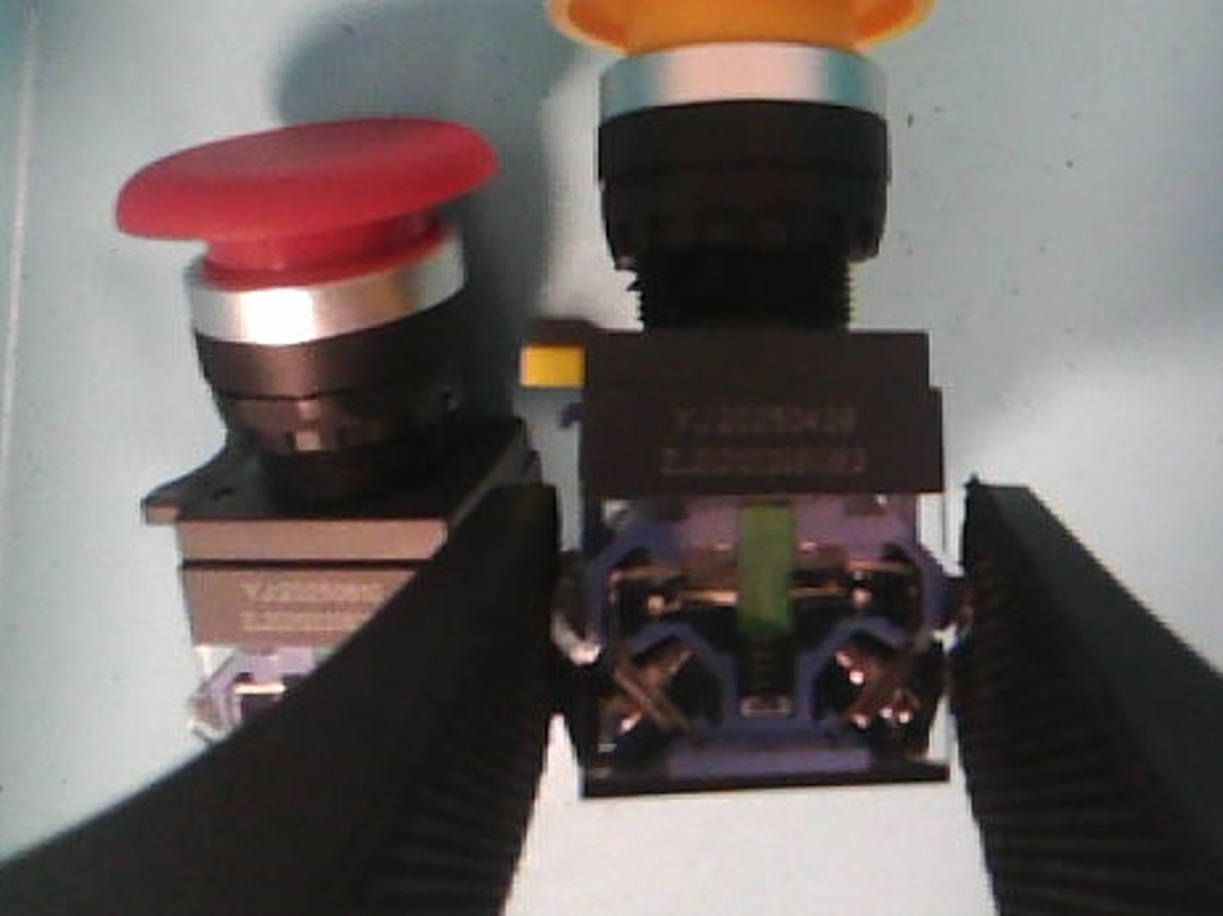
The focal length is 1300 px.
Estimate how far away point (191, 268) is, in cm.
14.1
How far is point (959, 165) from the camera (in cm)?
16.9
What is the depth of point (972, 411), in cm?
17.7
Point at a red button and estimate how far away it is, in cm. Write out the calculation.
Pixel: (332, 197)
Edge pixels: (121, 227), (491, 176)
Span in the image = √((491 - 121)² + (227 - 176)²) = 373 px
Actual span ≈ 3.8 cm
Depth = focal length × actual span / span in the image = 1300 × 3.8 / 373 = 13.2 cm
